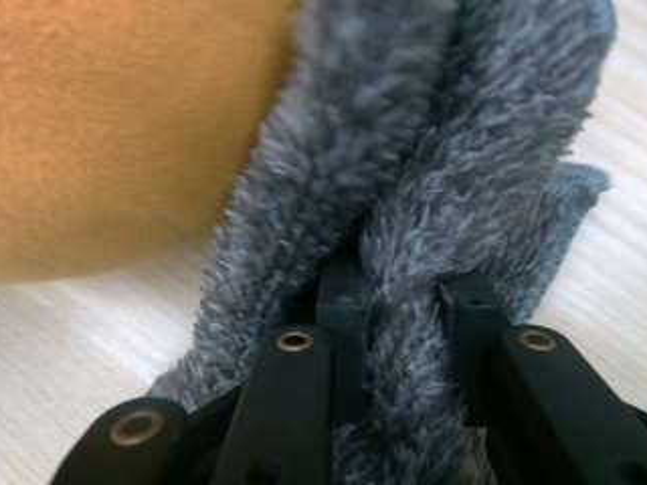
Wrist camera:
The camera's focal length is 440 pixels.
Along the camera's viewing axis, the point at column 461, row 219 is 80 millimeters out.
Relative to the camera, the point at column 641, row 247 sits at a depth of 127 millimeters.
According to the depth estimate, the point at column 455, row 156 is 77 millimeters from the camera.
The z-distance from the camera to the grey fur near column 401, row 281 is 82 millimeters.
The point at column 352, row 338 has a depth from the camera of 76 millimeters.
